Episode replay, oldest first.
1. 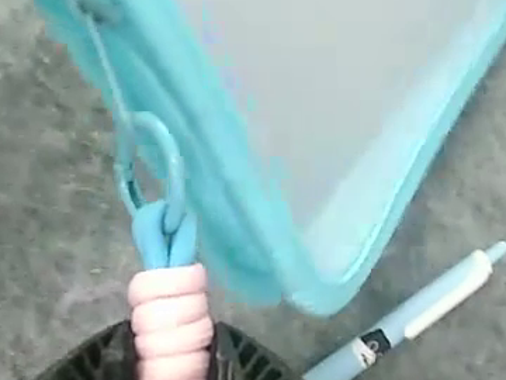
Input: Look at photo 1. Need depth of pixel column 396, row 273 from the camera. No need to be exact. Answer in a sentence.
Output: I'd estimate 245mm.
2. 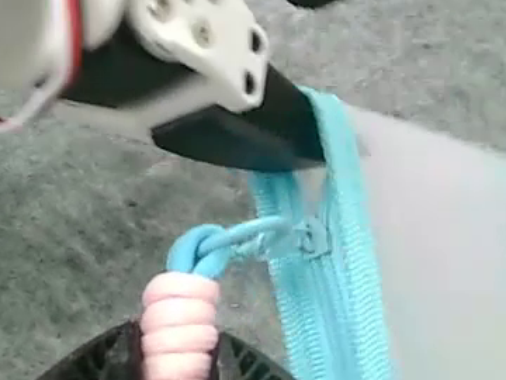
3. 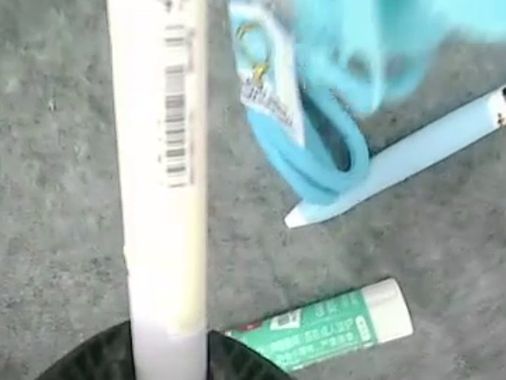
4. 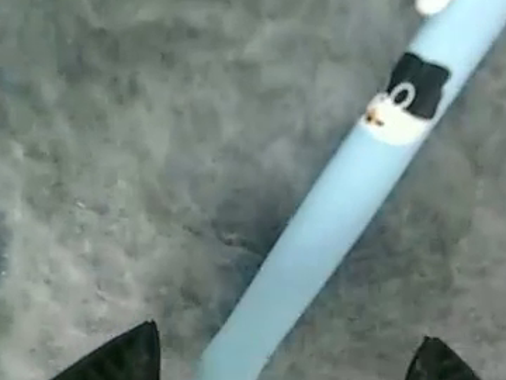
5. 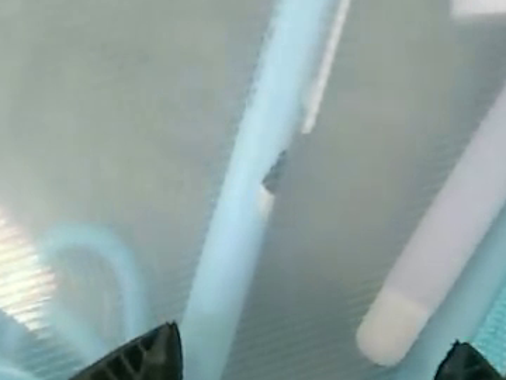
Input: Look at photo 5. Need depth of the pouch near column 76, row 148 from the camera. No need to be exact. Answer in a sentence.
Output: That's 132mm.
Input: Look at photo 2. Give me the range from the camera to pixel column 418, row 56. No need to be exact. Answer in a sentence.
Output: It's about 339mm away.
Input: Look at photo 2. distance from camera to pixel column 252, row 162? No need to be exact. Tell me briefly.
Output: Maybe 168mm.
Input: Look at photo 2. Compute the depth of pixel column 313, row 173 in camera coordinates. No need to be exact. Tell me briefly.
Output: 183mm or so.
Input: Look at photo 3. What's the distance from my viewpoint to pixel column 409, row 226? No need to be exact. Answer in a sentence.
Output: It's about 214mm away.
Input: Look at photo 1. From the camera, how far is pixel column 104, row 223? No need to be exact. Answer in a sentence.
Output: Pixel column 104, row 223 sits about 220mm away.
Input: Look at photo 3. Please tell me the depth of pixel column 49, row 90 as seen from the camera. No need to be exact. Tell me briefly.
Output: Close to 192mm.
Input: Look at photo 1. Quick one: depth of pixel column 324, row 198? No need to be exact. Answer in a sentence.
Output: It's roughly 169mm from the lens.
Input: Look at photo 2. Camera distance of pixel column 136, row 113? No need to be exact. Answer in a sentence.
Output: It's about 143mm away.
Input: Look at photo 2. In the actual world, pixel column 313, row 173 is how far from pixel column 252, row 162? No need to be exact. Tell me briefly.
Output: Around 24mm.
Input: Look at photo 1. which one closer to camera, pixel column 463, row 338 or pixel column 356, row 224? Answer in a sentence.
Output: Pixel column 356, row 224 sits closer.
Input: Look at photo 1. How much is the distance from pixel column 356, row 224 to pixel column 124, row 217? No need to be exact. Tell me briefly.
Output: Just about 87mm.
